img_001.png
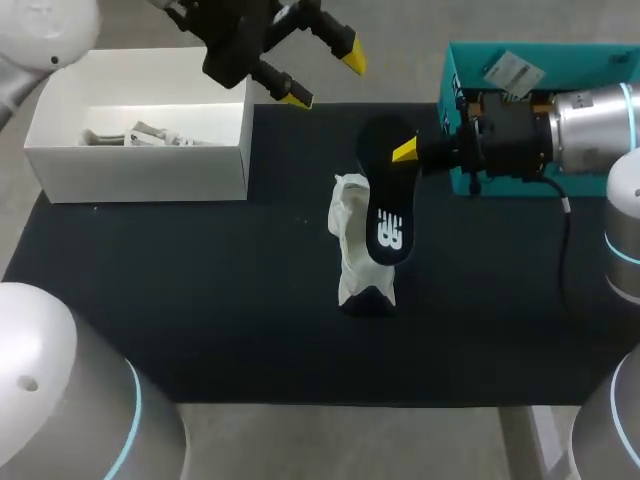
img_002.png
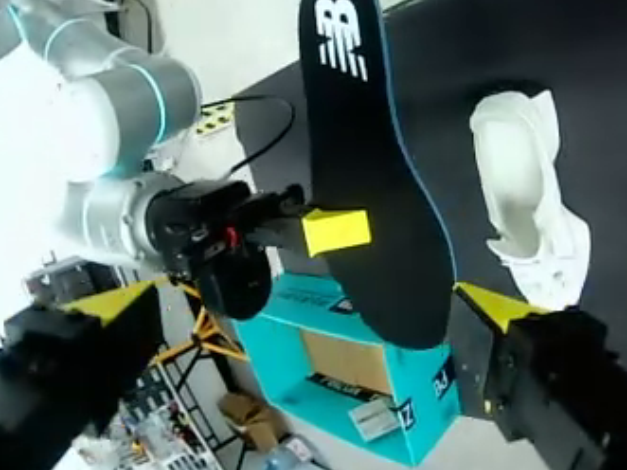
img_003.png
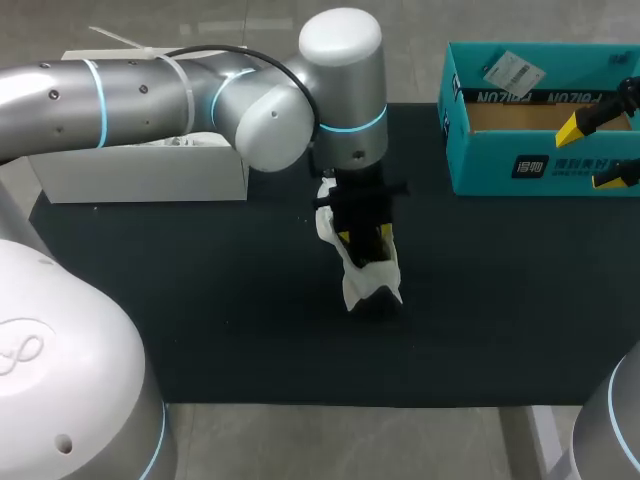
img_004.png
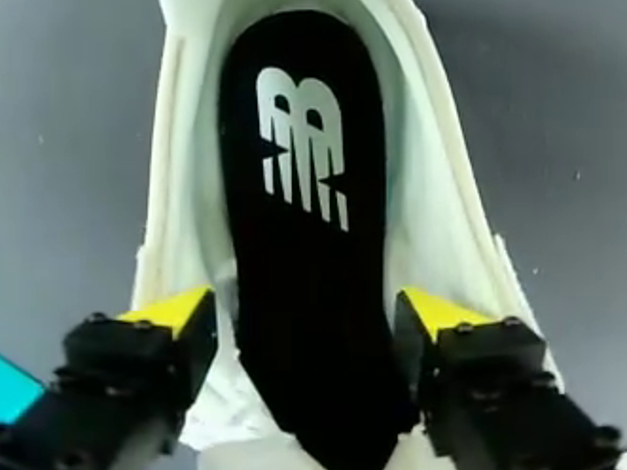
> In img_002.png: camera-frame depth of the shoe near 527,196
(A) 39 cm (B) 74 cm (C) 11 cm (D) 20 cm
(A) 39 cm
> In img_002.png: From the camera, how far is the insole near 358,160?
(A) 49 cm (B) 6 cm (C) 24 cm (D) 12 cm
(C) 24 cm
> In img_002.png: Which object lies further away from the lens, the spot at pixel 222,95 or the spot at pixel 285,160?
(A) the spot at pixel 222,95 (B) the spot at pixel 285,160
(A) the spot at pixel 222,95
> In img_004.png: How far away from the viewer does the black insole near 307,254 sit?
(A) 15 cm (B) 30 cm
(A) 15 cm
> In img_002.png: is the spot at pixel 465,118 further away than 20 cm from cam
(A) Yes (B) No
(A) Yes
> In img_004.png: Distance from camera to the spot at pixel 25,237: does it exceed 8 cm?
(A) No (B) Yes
(B) Yes
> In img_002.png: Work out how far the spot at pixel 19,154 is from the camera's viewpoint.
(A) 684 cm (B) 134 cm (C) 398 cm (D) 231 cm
(D) 231 cm
